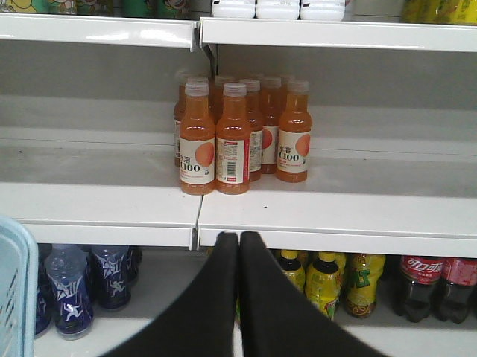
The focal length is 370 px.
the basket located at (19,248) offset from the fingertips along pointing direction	10 cm
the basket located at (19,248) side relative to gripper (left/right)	Left
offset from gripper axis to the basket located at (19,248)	Left 14 cm, then down 6 cm
